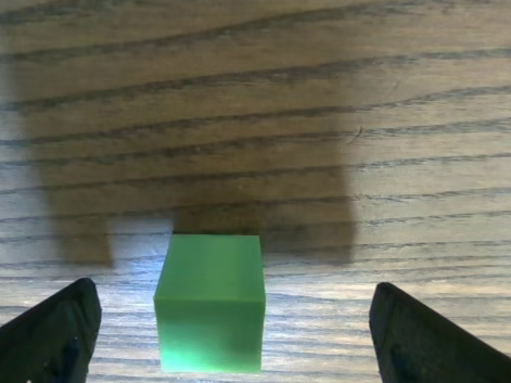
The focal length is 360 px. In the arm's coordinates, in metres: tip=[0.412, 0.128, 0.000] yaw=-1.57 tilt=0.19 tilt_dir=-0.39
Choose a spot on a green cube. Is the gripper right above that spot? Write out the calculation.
Green cube: at (211, 302)
Going straight down, the gripper lands at: (236, 296)
Error right in the picture ≈ -0.006 m
Error up in the picture ≈ 0.009 m
Picture right, in the arm's axes = (cos(yaw), sin(yaw)) = (cos(-1.57), sin(-1.57)) = (0.001, -1.000)
Picture up, in the arm's axes = (-sin(yaw), cos(yaw)) = (1.000, 0.001)
Move = error right × picture right + error up × picture up = -0.006 × (0.001, -1.000) + 0.009 × (1.000, 0.001) = (0.009, 0.006) m
Goal = tip + move = (0.412, 0.128) + (0.009, 0.006) = (0.421, 0.134) m
Distance to move = √(0.009² + 0.006²) = 0.011 m
Lined up (within 0.02 m)? 0.011 < 0.02, so yes
